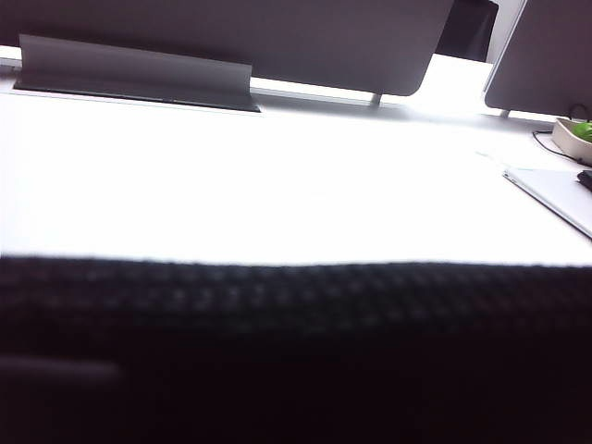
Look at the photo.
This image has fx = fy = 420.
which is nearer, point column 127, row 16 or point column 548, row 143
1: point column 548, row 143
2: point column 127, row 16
2
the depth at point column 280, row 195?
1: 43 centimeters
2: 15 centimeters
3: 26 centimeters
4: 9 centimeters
1
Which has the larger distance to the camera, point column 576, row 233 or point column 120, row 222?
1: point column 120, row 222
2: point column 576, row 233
2
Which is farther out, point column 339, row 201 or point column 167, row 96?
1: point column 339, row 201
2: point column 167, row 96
2
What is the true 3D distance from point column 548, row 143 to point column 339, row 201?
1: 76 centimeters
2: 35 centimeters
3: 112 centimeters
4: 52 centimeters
4
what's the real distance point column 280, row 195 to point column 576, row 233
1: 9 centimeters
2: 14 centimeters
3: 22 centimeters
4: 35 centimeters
4
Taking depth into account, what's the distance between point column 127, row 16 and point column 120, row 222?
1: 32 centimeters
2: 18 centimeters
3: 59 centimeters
1
